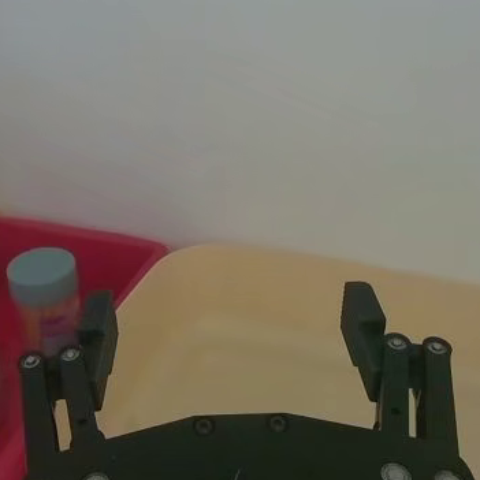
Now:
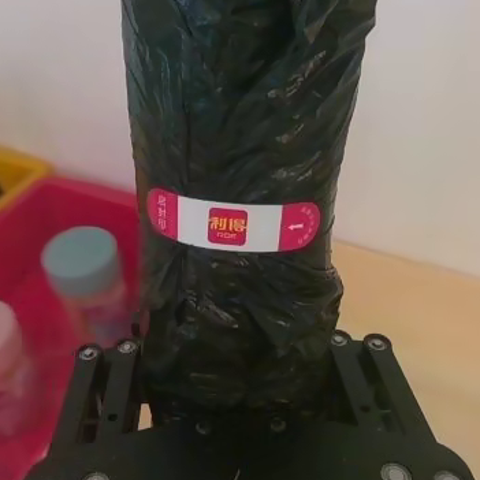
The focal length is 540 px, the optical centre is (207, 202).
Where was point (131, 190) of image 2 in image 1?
[78, 224]
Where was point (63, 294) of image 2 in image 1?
[26, 304]
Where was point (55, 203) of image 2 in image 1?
[1, 241]
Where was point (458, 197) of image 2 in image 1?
[355, 202]
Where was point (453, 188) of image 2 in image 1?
[351, 194]
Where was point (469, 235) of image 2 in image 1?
[366, 233]
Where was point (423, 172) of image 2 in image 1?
[327, 184]
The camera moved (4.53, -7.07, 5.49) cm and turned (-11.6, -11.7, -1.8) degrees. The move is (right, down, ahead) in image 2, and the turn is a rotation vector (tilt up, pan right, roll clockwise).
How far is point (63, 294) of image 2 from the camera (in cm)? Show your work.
Match in image 1: (26, 304)
Lens distortion: small
Without the rotation = (26, 304) rotated by (11.6, 11.7, 1.8) degrees = (143, 187)
Disparity in y = 187 - 294 = -107 px
Pixels from centre = 187 - 202 = -15 px
Depth = (focal length * move down - pixels from centre * move ahead) / disparity = (540 * (-7.07) - (-15) * 5.49) / (-107) = (-3817.8 - (-82.35)) / (-107) = -3735.45 / (-107) = 34.9 cm
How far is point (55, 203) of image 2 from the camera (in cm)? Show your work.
Match in image 1: (1, 241)
Lens distortion: small
Without the rotation = (1, 241) rotated by (11.6, 11.7, 1.8) degrees = (120, 127)
Disparity in y = 127 - 203 = -76 px
Pixels from centre = 127 - 202 = -75 px
Depth = (focal length * move down - pixels from centre * move ahead) / disparity = (540 * (-7.07) - (-75) * 5.49) / (-76) = (-3817.8 - (-411.75)) / (-76) = -3406.05 / (-76) = 44.8 cm
